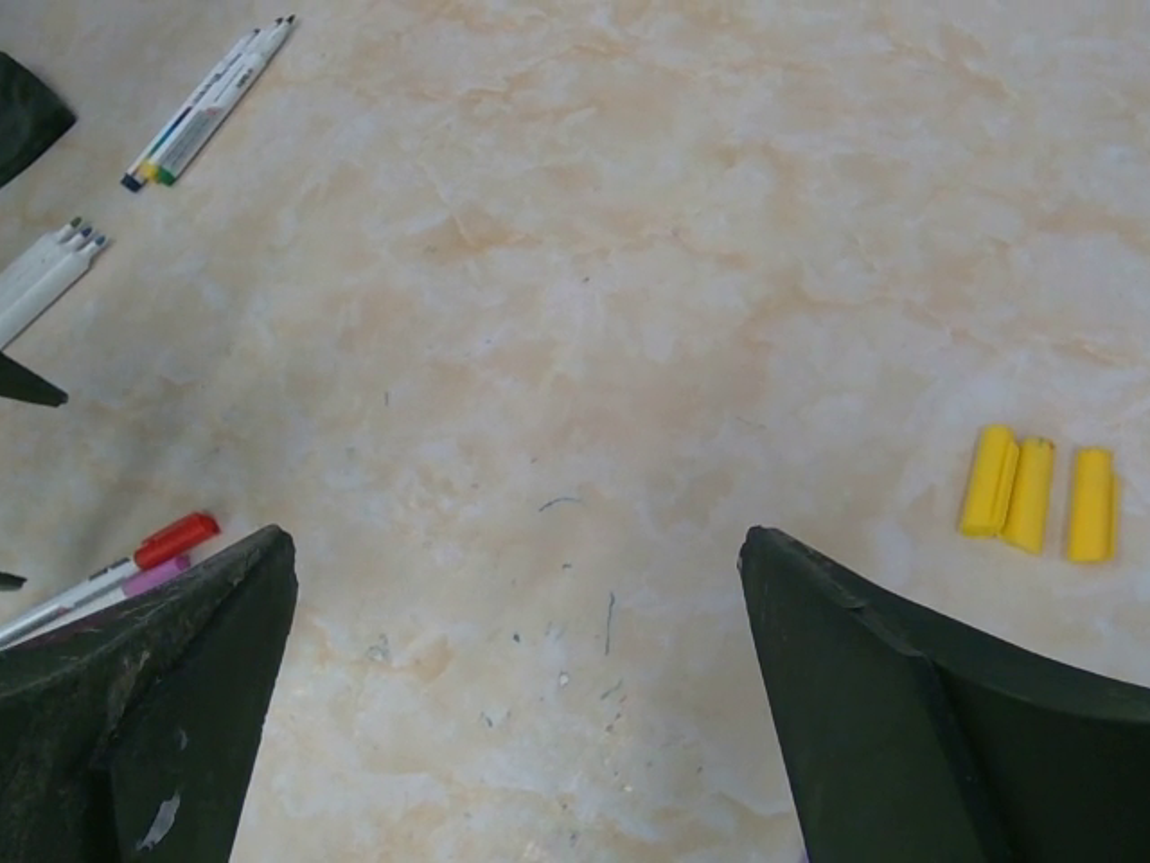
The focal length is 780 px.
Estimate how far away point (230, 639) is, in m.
0.114
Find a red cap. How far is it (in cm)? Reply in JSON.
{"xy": [189, 531], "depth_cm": 37.1}
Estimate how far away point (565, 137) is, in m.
0.399
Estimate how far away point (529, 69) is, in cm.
42.3
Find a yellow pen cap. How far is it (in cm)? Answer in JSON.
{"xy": [987, 493], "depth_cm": 27.8}
